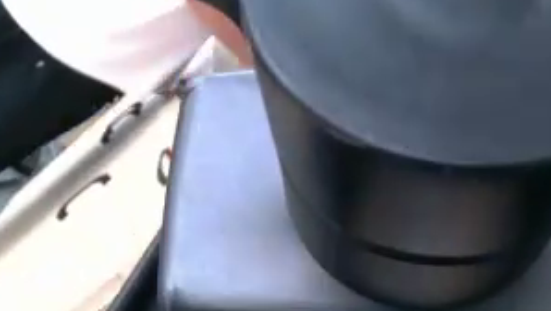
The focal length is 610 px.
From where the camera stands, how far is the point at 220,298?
0.072 metres

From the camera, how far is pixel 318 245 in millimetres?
66

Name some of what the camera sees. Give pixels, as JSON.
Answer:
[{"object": "round black cap", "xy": [453, 47]}]

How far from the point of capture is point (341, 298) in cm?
7.0

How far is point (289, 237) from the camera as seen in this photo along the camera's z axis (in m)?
0.074

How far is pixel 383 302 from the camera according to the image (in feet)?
0.223

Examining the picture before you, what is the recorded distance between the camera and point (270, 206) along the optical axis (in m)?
0.076

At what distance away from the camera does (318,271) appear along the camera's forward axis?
71 millimetres

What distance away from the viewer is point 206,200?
77mm
